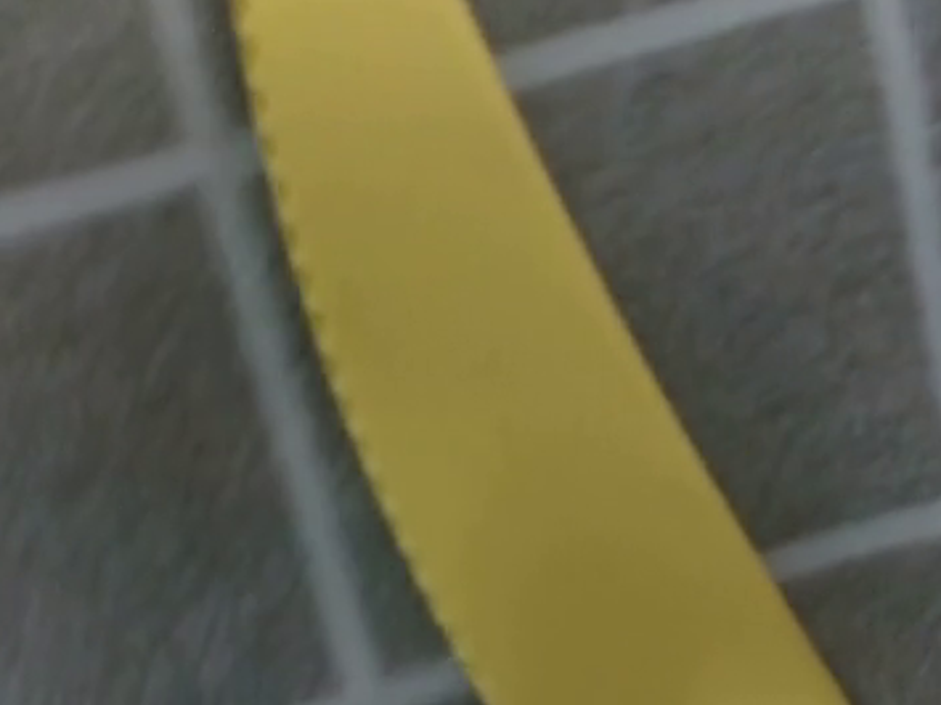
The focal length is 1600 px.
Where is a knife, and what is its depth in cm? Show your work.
Location: (568, 515)
Endpoints: (468, 675), (735, 517)
Apparent size = sqrt((735 - 468)^2 + (675 - 517)^2) = 310 px
True size ≈ 2.2 cm
Distance from the camera = focal length * true size / apparent size = 1600 * 2.2 / 310 = 11.4 cm
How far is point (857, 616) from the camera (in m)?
0.117
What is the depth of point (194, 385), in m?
0.107
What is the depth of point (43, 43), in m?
0.102
